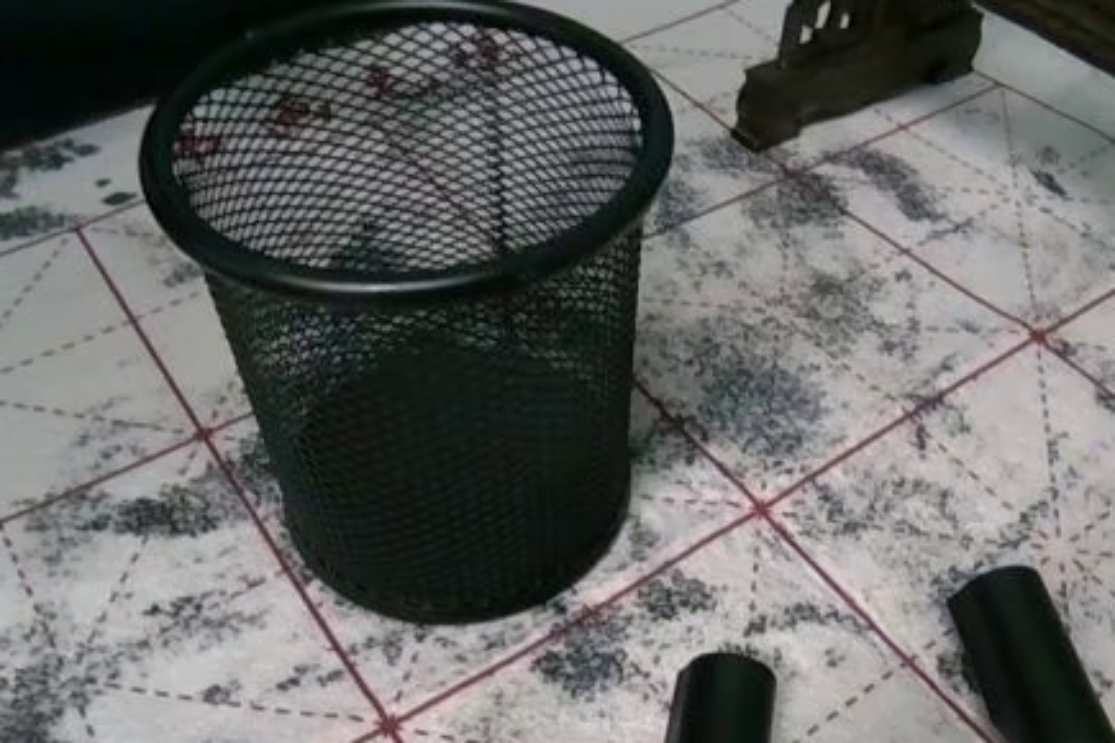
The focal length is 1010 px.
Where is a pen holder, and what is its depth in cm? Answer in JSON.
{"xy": [408, 313], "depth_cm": 15.2}
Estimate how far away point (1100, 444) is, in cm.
25.7
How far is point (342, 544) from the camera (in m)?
0.211
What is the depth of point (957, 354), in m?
0.276
